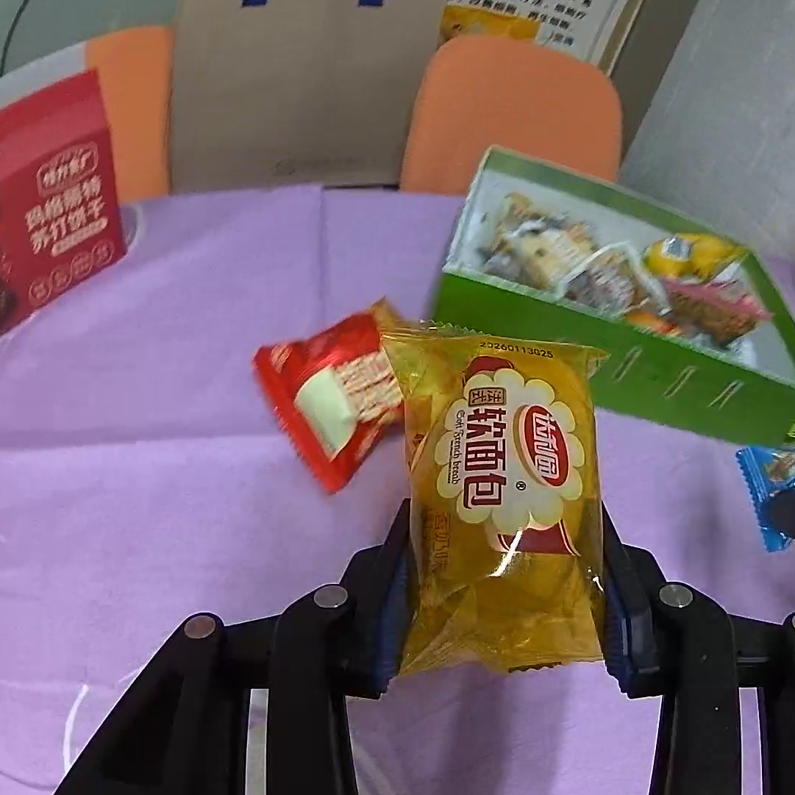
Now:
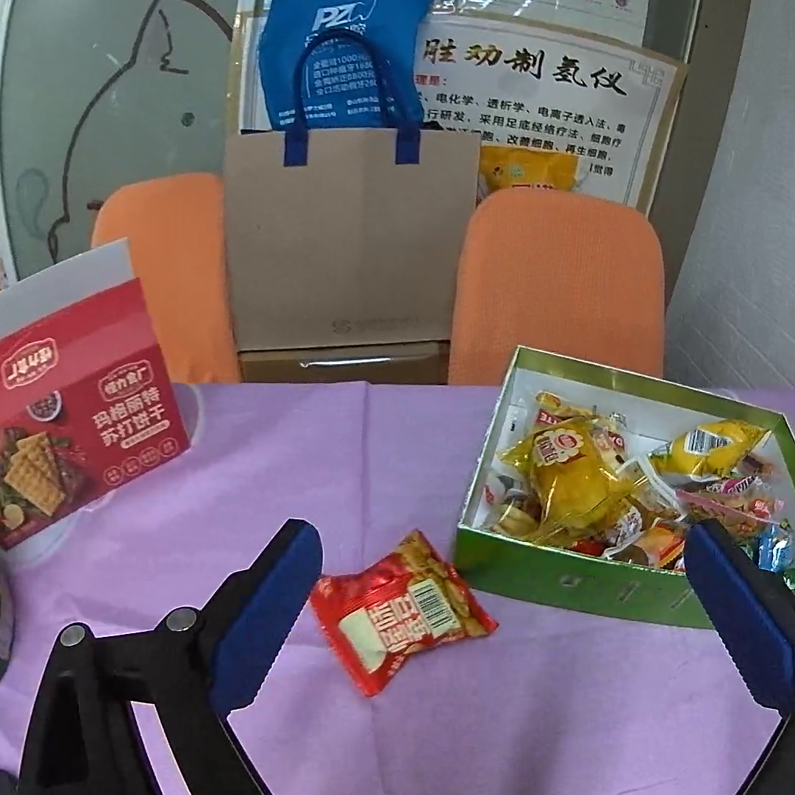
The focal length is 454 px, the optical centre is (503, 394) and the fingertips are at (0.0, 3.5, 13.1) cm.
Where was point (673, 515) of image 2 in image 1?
[657, 306]
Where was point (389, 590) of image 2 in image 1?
[359, 348]
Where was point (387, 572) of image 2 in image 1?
[356, 328]
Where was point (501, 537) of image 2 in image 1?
[490, 283]
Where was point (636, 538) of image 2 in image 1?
[623, 314]
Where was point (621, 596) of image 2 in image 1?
[618, 371]
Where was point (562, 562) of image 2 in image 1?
[557, 317]
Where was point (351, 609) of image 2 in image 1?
[312, 371]
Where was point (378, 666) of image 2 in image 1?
[345, 444]
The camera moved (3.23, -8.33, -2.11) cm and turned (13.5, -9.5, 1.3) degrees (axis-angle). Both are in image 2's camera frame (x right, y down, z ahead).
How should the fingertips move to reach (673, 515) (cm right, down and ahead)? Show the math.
In image 1: (657, 306)
Lens distortion: too large to triangulate
Estimated depth ~ 31.0 cm
Right of the camera ~ 12.5 cm
Down from the camera ~ 8.9 cm
From the fingertips = (right, down, depth) - fingertips = (12.5, 8.9, 31.0) - (0.0, 3.5, 13.1) = (12.5, 5.4, 17.9) cm
Between the fingers? no
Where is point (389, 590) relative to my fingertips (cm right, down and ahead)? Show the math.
In image 1: (359, 348)
Lens distortion: too large to triangulate
Estimated depth ~ 23.4 cm
Right of the camera ~ -6.4 cm
Down from the camera ~ 11.1 cm
From the fingertips = (right, down, depth) - fingertips = (-6.4, 11.1, 23.4) - (0.0, 3.5, 13.1) = (-6.4, 7.6, 10.3) cm
Between the fingers? no
